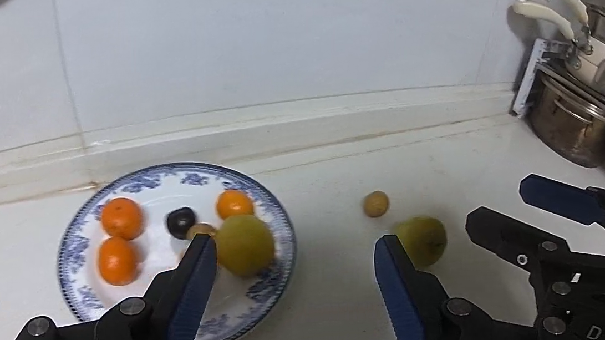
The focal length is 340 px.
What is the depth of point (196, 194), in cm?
33.6
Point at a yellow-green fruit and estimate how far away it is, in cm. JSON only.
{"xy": [245, 244], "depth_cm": 24.6}
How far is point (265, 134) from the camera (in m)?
0.392
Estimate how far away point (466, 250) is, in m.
0.301
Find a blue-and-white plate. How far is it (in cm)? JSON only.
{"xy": [239, 304], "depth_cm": 23.6}
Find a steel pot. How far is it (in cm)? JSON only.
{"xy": [565, 119], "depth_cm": 43.8}
